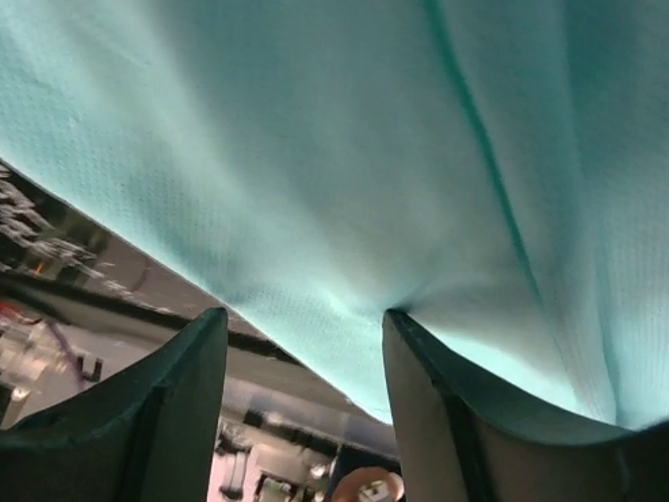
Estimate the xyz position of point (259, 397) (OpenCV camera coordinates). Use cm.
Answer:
(-7.9, 15.4, 55.6)

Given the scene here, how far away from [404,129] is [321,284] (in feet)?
0.197

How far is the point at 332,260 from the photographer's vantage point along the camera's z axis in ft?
0.460

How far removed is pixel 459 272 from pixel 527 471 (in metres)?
0.085

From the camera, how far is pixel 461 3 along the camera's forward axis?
0.078 meters

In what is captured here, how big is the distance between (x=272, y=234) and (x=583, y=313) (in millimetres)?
81

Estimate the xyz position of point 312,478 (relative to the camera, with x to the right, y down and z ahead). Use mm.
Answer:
(-44, 446, 1037)

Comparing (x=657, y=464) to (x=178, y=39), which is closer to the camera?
(x=657, y=464)

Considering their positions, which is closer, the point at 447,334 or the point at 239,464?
the point at 447,334

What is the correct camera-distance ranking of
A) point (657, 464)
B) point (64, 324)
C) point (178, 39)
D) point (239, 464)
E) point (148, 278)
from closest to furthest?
point (657, 464) → point (178, 39) → point (148, 278) → point (64, 324) → point (239, 464)

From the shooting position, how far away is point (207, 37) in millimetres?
91

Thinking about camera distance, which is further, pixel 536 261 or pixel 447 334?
pixel 447 334

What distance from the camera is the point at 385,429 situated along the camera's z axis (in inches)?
17.46

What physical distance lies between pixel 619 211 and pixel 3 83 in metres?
0.130

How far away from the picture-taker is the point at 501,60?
84mm

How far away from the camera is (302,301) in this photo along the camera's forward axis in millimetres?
156

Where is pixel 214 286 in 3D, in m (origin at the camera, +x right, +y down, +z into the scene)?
(-0.035, 0.010, 0.154)

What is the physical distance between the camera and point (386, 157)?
109mm

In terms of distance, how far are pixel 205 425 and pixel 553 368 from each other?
98mm

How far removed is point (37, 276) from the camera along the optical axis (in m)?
0.312

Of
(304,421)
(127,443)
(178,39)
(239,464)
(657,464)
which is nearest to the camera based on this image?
(657,464)

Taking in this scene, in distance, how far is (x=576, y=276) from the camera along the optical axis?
0.412ft
